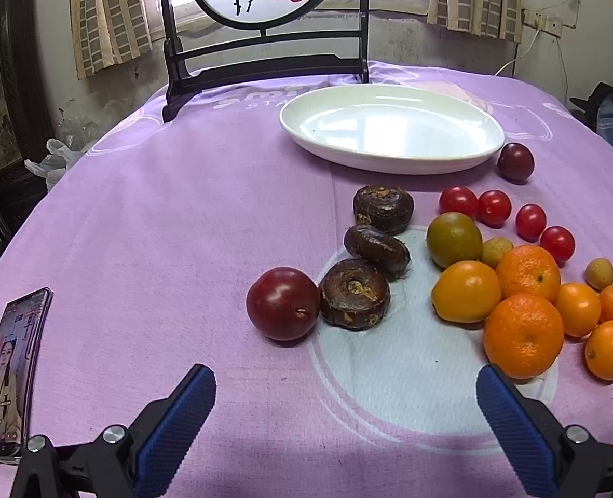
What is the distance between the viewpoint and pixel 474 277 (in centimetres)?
15.6

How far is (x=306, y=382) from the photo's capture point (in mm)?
155

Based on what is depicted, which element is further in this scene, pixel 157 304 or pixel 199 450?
pixel 157 304

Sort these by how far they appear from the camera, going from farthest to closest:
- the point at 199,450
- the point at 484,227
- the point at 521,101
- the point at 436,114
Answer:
1. the point at 521,101
2. the point at 436,114
3. the point at 484,227
4. the point at 199,450

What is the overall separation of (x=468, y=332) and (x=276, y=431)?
12.1 centimetres

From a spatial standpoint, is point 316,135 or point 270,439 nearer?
point 270,439

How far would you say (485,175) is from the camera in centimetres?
28.7

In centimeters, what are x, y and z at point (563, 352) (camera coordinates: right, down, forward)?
(15.8, 6.1, 14.2)

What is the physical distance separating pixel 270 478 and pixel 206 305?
115mm

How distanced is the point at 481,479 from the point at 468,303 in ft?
0.308

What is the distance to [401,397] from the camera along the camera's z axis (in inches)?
5.60

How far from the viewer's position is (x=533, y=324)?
0.123 metres

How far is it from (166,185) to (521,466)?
353 mm

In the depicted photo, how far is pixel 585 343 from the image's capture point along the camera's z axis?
142 mm

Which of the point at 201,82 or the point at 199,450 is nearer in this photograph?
the point at 199,450

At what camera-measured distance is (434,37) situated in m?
0.914

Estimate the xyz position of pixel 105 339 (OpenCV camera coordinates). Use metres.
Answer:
(-0.143, 0.059, 0.186)

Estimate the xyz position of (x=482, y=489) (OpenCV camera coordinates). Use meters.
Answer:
(0.079, 0.111, 0.099)

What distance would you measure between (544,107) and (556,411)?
57.2cm

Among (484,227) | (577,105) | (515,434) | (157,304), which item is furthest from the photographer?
(577,105)

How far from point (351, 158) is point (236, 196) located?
0.350ft

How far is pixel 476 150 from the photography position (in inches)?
12.11

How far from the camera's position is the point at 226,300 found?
0.659 ft
